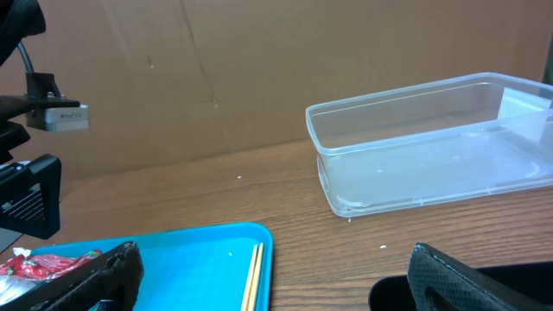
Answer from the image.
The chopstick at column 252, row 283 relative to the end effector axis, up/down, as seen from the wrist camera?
That's 0.181 meters down, gripper frame.
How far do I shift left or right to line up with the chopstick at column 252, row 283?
0.024 meters to the left.
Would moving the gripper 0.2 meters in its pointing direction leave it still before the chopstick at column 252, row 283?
no
